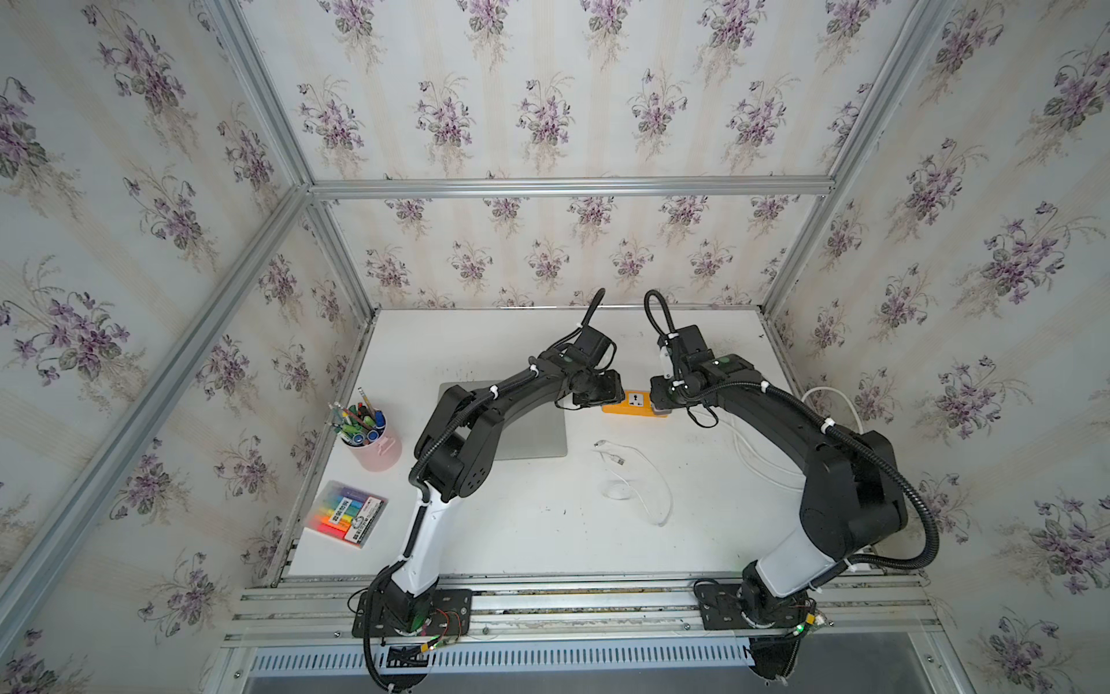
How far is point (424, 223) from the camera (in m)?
1.053
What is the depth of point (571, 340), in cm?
78.6
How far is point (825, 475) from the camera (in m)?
0.455
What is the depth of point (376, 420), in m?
0.869
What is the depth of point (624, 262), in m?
1.166
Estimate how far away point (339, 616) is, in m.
0.747
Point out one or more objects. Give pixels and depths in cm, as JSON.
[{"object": "white charger cable", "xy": [623, 461], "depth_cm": 92.3}, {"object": "pink pen cup", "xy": [363, 428], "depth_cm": 83.8}, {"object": "aluminium front rail", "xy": [507, 609], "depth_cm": 75.3}]
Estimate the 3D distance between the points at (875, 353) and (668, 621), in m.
0.679
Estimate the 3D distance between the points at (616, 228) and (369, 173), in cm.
59.5
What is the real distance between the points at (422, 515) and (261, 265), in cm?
54.9
